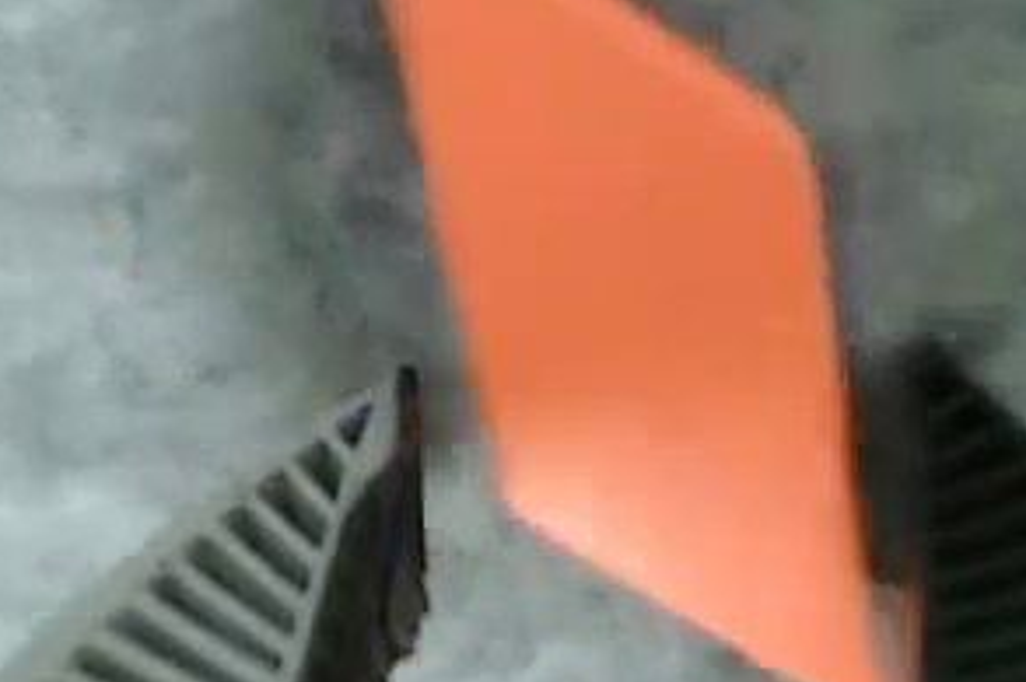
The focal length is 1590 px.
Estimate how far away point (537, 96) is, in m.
0.112
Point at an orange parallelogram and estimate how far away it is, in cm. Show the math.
Position in the image: (628, 211)
Endpoints: (461, 318), (823, 238)
Size in the image = √((823 − 461)² + (318 − 238)²) = 371 px
True size ≈ 2.8 cm
Depth = focal length × true size / size in the image = 1590 × 2.8 / 371 = 12.0 cm
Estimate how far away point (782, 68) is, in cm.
11.4
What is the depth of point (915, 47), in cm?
11.2
